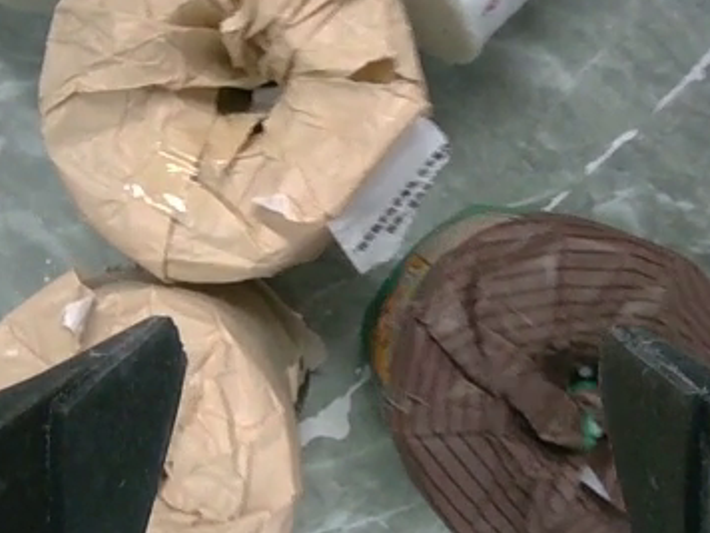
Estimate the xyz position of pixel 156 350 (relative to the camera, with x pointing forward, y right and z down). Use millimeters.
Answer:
(137, -33, 14)

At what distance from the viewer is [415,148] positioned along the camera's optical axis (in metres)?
0.228

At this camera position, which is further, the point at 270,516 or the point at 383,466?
the point at 383,466

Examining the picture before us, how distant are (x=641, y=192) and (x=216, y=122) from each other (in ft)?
0.660

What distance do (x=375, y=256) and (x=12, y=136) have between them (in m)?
0.189

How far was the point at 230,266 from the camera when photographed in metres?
0.231

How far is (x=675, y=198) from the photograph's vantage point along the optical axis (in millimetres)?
344

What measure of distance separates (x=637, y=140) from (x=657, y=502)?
0.258 metres

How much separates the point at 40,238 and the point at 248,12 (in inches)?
6.95

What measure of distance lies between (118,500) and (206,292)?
122mm

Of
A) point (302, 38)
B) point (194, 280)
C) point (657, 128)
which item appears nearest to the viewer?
point (302, 38)

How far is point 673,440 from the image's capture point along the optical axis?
0.359 feet

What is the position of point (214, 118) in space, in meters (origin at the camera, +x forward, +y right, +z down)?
(0.237, -0.042, -0.044)

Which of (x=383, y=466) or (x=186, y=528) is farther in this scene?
(x=383, y=466)

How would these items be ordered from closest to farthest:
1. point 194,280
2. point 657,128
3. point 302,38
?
point 302,38 → point 194,280 → point 657,128

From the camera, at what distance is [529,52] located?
13.50 inches

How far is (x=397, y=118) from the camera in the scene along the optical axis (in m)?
0.209

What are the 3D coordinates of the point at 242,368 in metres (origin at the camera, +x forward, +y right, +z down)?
(0.226, -0.031, 0.029)

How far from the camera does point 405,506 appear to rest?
0.346 metres

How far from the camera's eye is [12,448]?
0.089 m

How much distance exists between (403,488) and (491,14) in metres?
0.202

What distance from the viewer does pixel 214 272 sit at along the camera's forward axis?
9.16 inches

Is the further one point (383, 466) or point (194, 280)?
point (383, 466)
